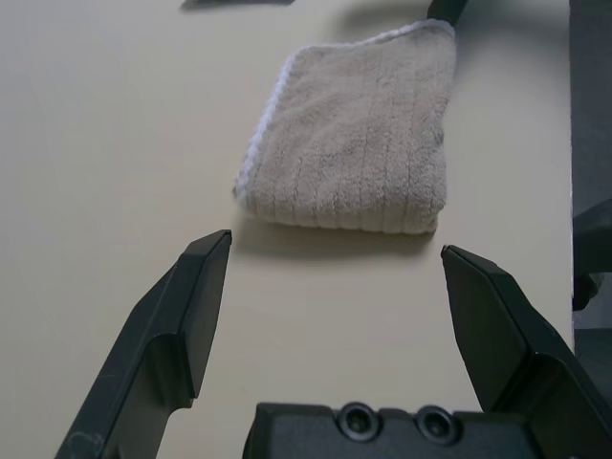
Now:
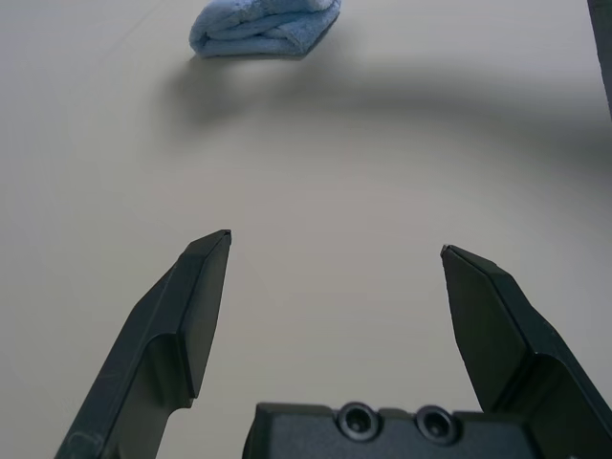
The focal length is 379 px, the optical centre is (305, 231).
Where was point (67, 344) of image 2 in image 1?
[88, 273]
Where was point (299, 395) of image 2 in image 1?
[299, 312]
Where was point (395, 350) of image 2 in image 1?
[384, 274]
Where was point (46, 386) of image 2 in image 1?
[72, 308]
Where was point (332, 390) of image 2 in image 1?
[328, 308]
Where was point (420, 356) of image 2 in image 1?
[406, 278]
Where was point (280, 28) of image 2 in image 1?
out of view
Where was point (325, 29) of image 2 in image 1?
out of view
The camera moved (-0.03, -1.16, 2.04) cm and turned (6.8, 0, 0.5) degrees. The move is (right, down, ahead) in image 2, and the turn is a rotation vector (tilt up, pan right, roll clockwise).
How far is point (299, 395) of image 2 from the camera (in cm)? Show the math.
Match in image 1: (299, 312)
Lens distortion: small
With the camera's turn undone = (299, 312) rotated by (-6.8, 0, -0.5) degrees = (300, 361)
Parallax in y = 361 − 395 = -34 px
Pixels from centre = 361 − 231 = 130 px
Depth = (focal length × move down − pixels from centre × move ahead) ÷ parallax = (379 × (-1.16) − 130 × 2.04) ÷ (-34) = (-439.64 − 265.2) ÷ (-34) = -704.84 ÷ (-34) = 20.7 cm
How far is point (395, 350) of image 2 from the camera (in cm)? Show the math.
Match in image 1: (384, 274)
Lens distortion: small
With the camera's turn undone = (384, 274) rotated by (-6.8, 0, -0.5) degrees = (386, 320)
Parallax in y = 320 − 350 = -30 px
Pixels from centre = 320 − 231 = 89 px
Depth = (focal length × move down − pixels from centre × move ahead) ÷ parallax = (379 × (-1.16) − 89 × 2.04) ÷ (-30) = (-439.64 − 181.56) ÷ (-30) = -621.2 ÷ (-30) = 20.7 cm
